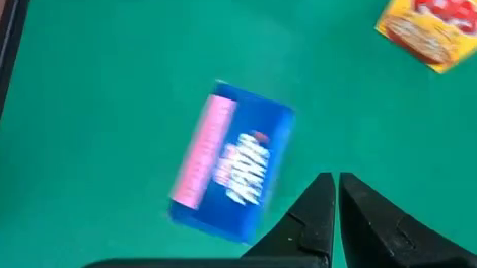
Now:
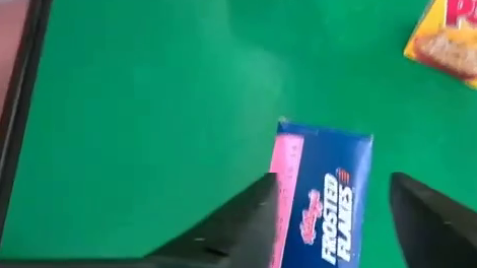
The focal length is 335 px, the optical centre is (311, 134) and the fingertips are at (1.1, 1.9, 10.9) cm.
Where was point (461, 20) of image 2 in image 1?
[424, 8]
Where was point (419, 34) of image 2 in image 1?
[389, 13]
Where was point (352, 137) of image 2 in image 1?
[279, 107]
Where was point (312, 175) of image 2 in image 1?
[234, 132]
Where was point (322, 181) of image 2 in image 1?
[237, 138]
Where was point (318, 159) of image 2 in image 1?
[244, 120]
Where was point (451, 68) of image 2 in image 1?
[417, 51]
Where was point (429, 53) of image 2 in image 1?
[399, 33]
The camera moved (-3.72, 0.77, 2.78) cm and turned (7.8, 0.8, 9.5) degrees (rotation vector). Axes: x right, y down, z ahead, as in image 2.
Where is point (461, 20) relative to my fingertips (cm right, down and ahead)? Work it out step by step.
Same point in image 1: (424, 8)
Lens distortion: small
Without the rotation = (424, 8) rotated by (-7.8, -0.8, -9.5) degrees = (396, 43)
Parallax in x = 396 - 461 = -65 px
Pixels from centre = 396 - 311 = 85 px
Depth = (focal length × move right - pixels from centre × move ahead) / parallax = (335 × (-3.72) - 85 × 2.78) / (-65) = (-1246.2 - 236.3) / (-65) = -1482.5 / (-65) = 22.8 cm
Right of the camera = (x - centre x) × depth / focal length = (461 - 311) × 22.8 / 335 = 10.2 cm
Down from the camera = (y - centre y) × depth / focal length = (20 - 134) × 22.8 / 335 = -7.8 cm
Offset = (right, down, depth) - fingertips = (10.2, -7.8, 22.8) - (1.1, 1.9, 10.9) = (9.1, -9.7, 11.9) cm
Between the fingers? no
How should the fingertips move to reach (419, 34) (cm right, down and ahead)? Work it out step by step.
Same point in image 1: (389, 13)
Lens distortion: small
Without the rotation = (389, 13) rotated by (-7.8, -0.8, -9.5) degrees = (365, 52)
Parallax in x = 365 - 419 = -54 px
Pixels from centre = 365 - 311 = 54 px
Depth = (focal length × move right - pixels from centre × move ahead) / parallax = (335 × (-3.72) - 54 × 2.78) / (-54) = (-1246.2 - 150.12) / (-54) = -1396.32 / (-54) = 25.9 cm
Right of the camera = (x - centre x) × depth / focal length = (419 - 311) × 25.9 / 335 = 8.3 cm
Down from the camera = (y - centre y) × depth / focal length = (34 - 134) × 25.9 / 335 = -7.7 cm
Offset = (right, down, depth) - fingertips = (8.3, -7.7, 25.9) - (1.1, 1.9, 10.9) = (7.2, -9.6, 15.0) cm
Between the fingers? no
